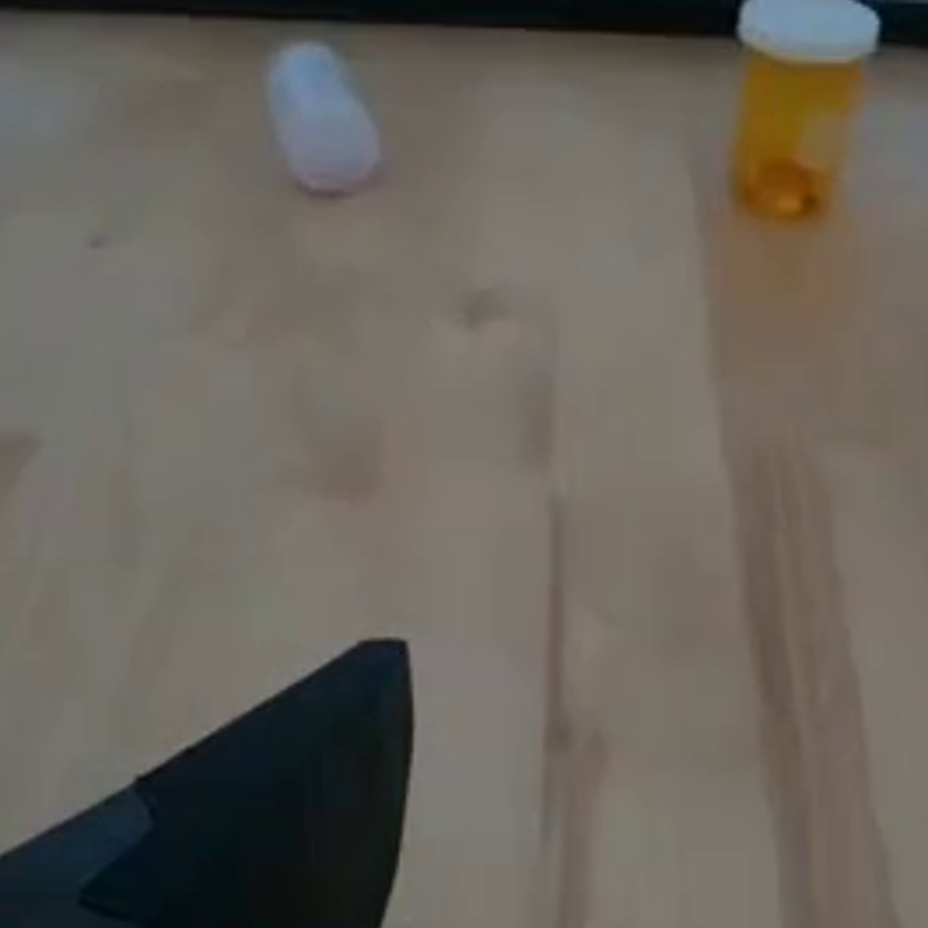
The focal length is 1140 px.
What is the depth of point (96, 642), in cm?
26.3
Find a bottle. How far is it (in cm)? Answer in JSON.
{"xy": [320, 120], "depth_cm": 40.3}
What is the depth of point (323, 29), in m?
0.519
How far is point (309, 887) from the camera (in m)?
0.079
